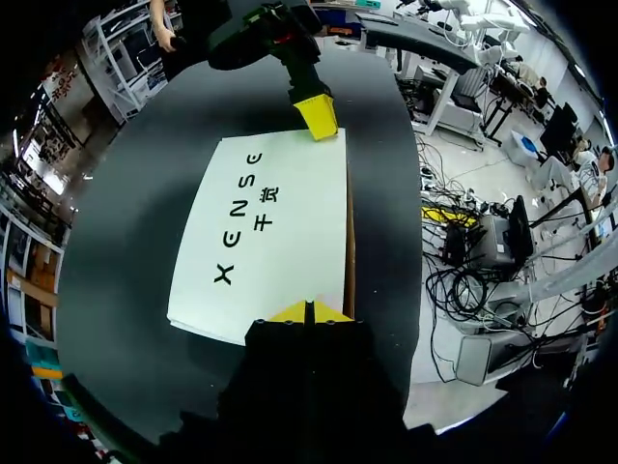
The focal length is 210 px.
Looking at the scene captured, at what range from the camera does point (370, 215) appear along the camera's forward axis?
20.4cm

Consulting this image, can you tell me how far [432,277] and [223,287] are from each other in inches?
36.55

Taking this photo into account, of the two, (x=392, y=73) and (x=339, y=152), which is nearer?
(x=339, y=152)

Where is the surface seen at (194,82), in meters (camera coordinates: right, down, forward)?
(-0.312, -0.389, 0.378)

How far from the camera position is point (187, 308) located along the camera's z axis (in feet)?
0.395

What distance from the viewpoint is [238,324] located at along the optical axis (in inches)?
4.44

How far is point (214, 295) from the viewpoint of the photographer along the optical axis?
0.123m

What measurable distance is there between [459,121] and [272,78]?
5.267ft

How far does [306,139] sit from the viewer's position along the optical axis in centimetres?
17.4

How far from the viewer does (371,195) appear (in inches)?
8.38

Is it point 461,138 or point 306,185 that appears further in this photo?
point 461,138

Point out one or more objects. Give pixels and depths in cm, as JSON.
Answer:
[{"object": "lid", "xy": [266, 232], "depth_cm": 13.5}]

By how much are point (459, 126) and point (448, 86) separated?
1.572ft

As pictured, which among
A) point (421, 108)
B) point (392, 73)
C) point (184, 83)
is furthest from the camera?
point (421, 108)

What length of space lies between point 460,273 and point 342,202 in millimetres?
965

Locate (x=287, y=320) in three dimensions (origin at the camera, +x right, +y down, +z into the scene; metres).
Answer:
(-0.011, 0.044, 0.090)

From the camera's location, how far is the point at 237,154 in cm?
17.6

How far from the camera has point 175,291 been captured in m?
0.127
